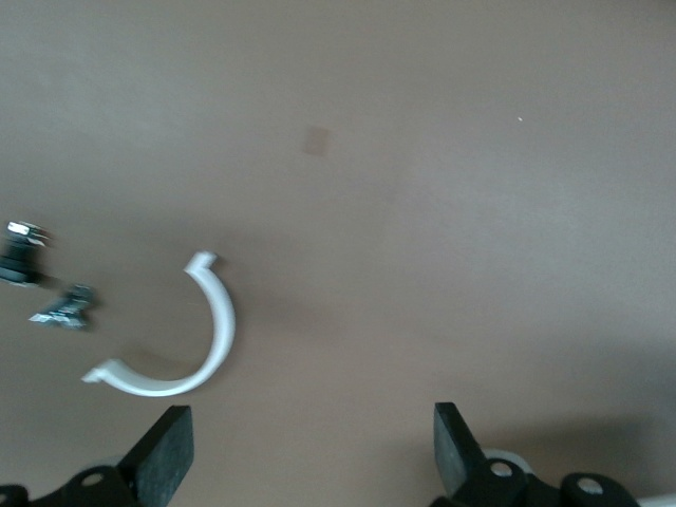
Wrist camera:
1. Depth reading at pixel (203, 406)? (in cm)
47.2 centimeters
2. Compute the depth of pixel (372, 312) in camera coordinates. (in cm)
45.6 centimeters
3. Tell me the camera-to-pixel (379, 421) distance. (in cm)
47.1 centimeters
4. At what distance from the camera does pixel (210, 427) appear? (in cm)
47.5 centimeters
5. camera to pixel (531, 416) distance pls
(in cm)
46.6 centimeters
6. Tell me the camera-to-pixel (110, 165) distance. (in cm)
44.2 centimeters
